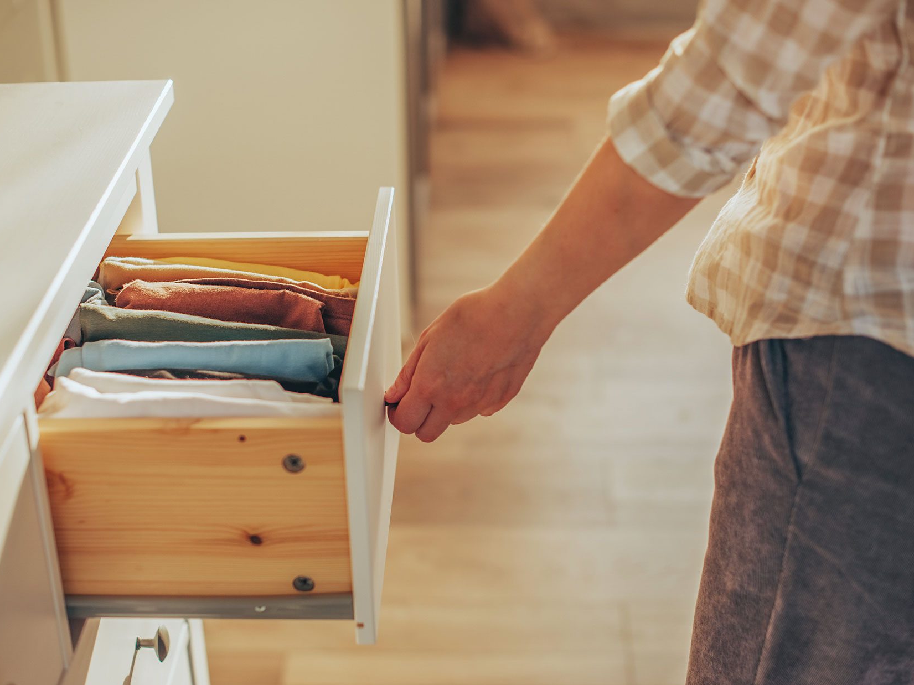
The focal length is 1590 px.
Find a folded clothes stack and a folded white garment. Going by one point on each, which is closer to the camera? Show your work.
Folded clothes stack: pixel (202, 341), depth ≈ 137.7 cm
Folded white garment: pixel (169, 405), depth ≈ 123.3 cm
Depths: 123.3 < 137.7
Closer: folded white garment
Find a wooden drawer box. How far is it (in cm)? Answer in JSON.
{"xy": [242, 471], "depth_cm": 123.7}
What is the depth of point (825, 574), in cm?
123.6
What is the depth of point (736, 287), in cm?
123.7
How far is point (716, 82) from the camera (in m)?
1.151
